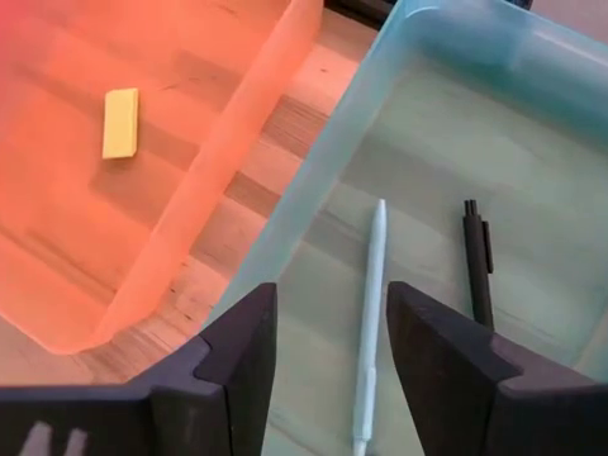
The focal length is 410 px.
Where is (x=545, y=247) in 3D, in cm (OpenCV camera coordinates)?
(13.9, 1.1, 23.7)

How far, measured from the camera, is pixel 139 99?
0.277m

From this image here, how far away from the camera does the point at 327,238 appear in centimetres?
25.2

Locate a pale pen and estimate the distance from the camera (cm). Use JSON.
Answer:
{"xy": [370, 316], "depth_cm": 24.0}

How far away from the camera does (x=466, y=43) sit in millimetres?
228

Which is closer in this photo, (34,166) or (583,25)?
(583,25)

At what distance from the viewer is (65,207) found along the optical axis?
27.3cm

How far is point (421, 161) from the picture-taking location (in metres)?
0.251

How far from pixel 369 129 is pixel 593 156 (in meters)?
0.131

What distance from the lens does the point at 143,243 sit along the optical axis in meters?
0.264

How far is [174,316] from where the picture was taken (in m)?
0.257

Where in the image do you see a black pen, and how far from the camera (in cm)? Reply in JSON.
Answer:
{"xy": [475, 259], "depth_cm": 23.4}

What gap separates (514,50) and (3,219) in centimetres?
33.6

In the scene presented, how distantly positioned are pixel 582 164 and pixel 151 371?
0.265 metres

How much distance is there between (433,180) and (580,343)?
122mm

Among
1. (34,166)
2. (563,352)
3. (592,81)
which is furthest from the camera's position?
(34,166)

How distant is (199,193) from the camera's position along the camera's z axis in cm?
22.3

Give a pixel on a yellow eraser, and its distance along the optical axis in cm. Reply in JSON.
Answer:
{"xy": [122, 123], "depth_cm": 26.7}

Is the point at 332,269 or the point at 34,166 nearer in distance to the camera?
the point at 332,269

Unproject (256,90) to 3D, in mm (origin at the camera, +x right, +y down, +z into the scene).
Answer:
(-26, -74, 220)
